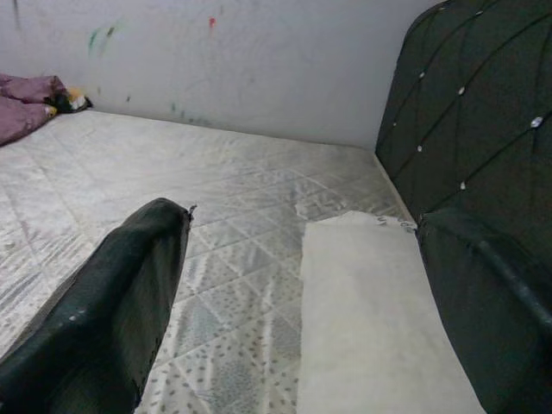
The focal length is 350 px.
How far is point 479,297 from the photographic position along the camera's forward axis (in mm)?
74

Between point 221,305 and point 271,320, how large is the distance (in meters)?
0.091

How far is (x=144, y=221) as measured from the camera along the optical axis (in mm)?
79

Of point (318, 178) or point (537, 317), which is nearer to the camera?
point (537, 317)

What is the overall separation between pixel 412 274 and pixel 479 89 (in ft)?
1.541

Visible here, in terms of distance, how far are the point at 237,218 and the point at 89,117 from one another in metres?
0.874

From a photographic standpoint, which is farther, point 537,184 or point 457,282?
point 537,184

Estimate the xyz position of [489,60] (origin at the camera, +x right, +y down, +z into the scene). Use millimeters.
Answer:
(430, -289, 705)

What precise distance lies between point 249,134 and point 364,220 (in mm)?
837

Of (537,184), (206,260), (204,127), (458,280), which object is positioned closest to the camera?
(458,280)

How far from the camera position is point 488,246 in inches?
2.88

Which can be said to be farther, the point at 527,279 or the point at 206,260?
the point at 206,260

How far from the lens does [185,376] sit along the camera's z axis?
0.488 meters

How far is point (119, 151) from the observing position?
111.8 centimetres

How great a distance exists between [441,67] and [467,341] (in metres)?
0.998

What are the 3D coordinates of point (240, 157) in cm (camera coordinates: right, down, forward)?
(-12.3, -15.9, 120.0)

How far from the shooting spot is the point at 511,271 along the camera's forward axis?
67 mm

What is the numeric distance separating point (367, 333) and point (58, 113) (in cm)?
139.4

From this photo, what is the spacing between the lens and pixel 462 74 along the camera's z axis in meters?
0.800

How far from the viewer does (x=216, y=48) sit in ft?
4.322

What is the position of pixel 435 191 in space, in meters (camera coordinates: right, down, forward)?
(0.390, -0.032, 0.859)

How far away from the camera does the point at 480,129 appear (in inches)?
27.54

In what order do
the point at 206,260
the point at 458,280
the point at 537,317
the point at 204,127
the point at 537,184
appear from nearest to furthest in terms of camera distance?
1. the point at 537,317
2. the point at 458,280
3. the point at 537,184
4. the point at 206,260
5. the point at 204,127
